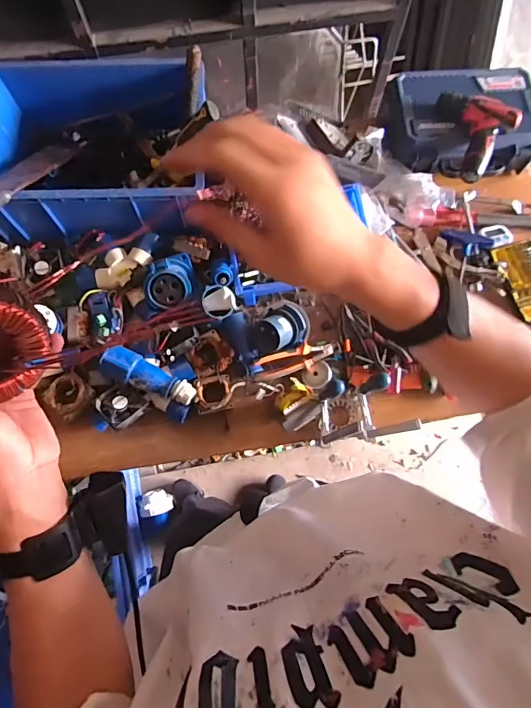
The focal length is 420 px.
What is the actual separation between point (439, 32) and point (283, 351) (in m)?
1.77

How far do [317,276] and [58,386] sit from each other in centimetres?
74.9

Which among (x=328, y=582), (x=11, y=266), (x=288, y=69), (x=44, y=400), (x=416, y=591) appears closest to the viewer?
(x=416, y=591)

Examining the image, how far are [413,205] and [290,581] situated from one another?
3.044 feet

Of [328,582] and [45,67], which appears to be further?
[45,67]

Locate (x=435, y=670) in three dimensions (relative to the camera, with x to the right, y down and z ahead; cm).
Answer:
(9.1, 16.9, 22.4)

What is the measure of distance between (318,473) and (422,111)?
1185 millimetres

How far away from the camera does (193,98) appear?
86.7cm

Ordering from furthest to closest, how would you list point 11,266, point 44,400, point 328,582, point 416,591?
point 11,266 > point 44,400 > point 328,582 > point 416,591

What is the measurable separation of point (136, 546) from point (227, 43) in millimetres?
1439

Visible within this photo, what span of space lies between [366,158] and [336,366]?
0.50m

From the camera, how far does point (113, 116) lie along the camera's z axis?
105.1 centimetres

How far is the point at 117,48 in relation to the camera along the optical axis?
98.3 centimetres

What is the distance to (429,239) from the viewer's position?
1000 mm

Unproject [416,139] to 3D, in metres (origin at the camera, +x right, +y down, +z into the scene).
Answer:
(0.357, -0.505, 0.993)

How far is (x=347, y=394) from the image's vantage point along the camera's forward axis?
3.017 feet

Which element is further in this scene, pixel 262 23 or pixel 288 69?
pixel 288 69

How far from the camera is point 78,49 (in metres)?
0.96

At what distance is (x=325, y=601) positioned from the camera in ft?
1.02

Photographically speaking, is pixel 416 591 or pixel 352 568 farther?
pixel 352 568

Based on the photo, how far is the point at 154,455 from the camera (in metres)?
0.89

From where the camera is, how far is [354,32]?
133.0 cm

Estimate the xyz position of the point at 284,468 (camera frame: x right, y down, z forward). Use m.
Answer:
(0.072, 0.423, 1.561)
